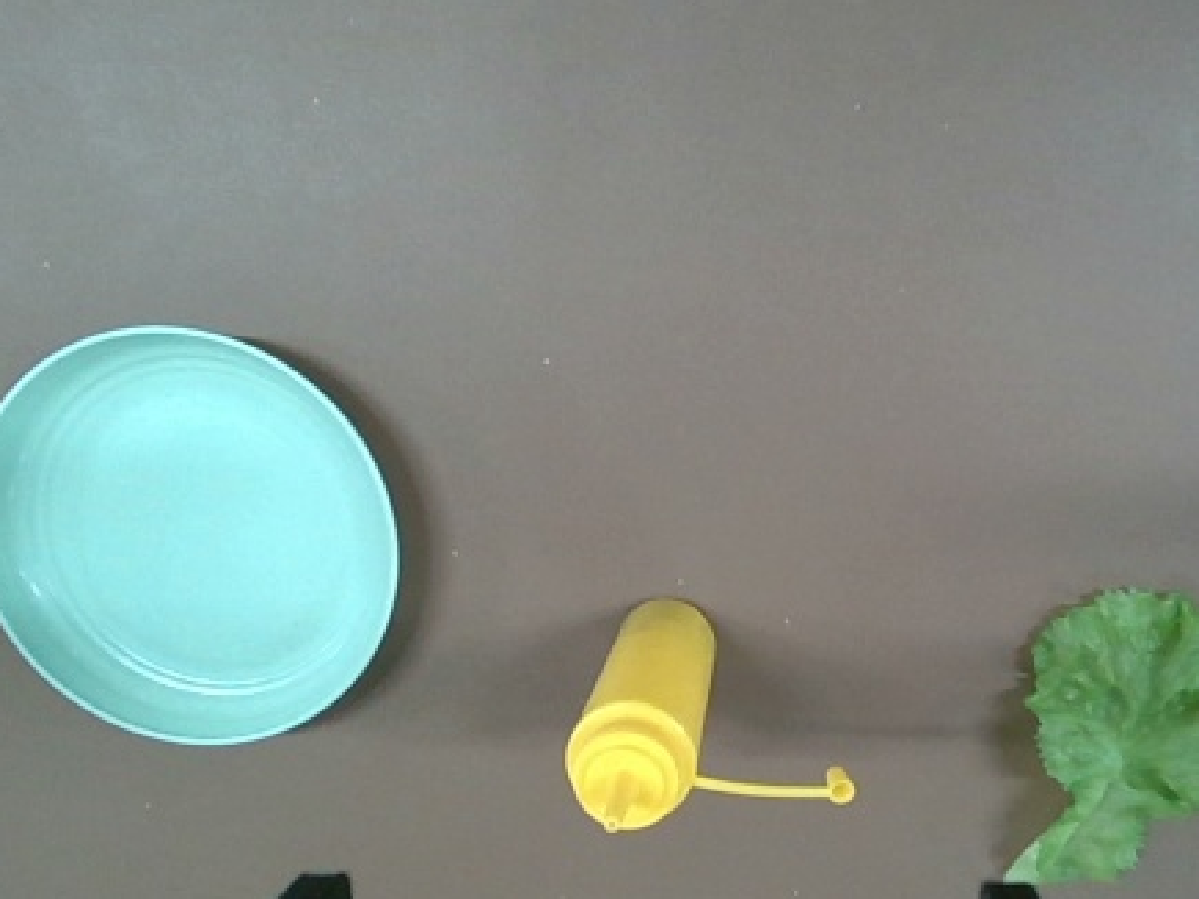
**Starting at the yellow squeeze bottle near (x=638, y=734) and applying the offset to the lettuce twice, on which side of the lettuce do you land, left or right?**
right

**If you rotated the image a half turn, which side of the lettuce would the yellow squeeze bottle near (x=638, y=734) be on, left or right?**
right

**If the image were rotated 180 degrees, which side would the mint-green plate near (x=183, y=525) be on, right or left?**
right

